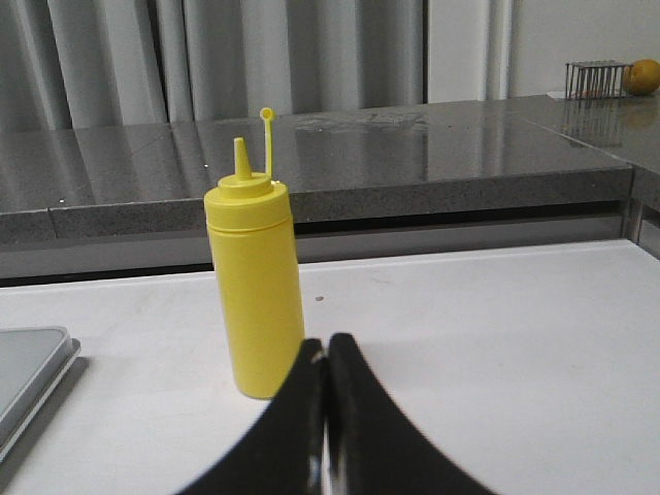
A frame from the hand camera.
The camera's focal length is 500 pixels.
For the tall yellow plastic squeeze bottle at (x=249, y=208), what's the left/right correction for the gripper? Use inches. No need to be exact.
2 inches to the left

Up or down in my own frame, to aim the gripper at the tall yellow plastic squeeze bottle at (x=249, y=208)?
down

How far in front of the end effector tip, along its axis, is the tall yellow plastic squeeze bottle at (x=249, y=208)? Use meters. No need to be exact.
approximately 0.22 meters

